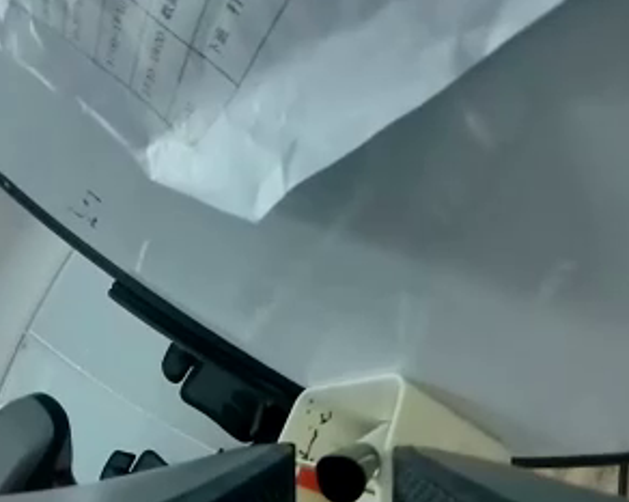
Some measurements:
Input: The tray at (365, 401) to the surface at (304, 11), how far in metres? Roughly is fine.
Output: 0.19
Input: What's the depth to the surface at (110, 246) in metres? Roughly is fine.
Output: 0.19
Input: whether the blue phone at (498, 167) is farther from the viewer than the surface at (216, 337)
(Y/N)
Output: Can't see any blue phone.
Input: Would the surface at (304, 427) be more than 0.3 m from the camera in this shot? (Y/N)
Output: N.
